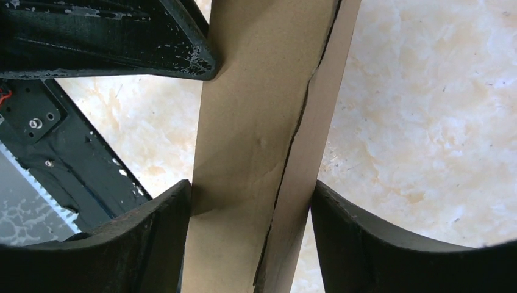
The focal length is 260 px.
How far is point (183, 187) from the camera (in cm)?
12.6
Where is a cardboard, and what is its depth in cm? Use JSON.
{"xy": [268, 99], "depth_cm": 11.7}
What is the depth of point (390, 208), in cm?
31.7
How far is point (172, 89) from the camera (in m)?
0.310
